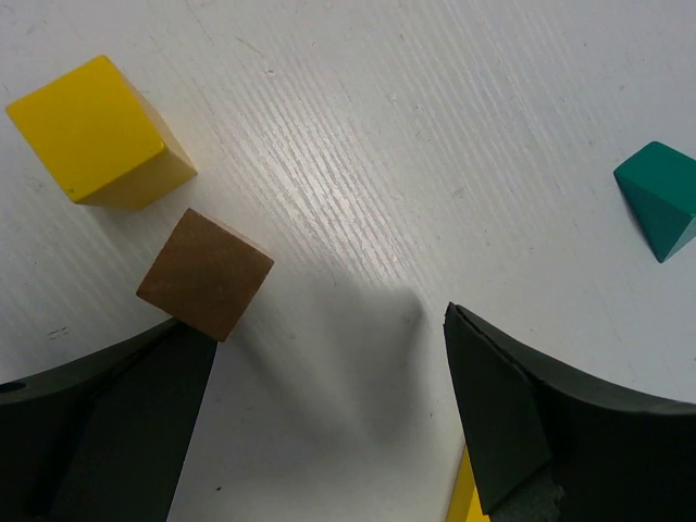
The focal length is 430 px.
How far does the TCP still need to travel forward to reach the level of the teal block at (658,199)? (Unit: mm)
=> 50 mm.
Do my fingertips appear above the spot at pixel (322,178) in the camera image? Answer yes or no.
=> No.
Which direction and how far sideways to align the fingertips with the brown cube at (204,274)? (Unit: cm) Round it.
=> Left 3 cm.
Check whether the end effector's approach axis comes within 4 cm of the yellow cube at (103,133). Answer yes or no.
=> No.
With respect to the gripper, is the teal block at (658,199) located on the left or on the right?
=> Right.
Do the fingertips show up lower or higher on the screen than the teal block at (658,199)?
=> Lower.
